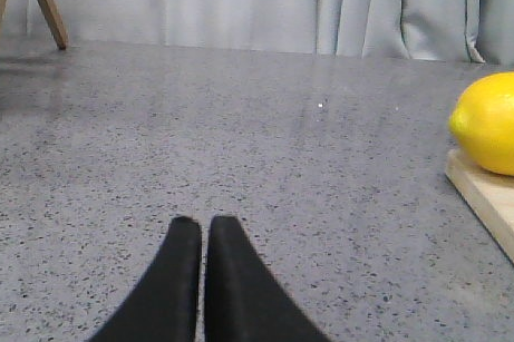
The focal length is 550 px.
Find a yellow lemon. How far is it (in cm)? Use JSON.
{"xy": [506, 118], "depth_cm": 31.7}
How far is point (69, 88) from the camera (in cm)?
53.0
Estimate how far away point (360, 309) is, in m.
0.254
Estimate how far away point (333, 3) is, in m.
0.689
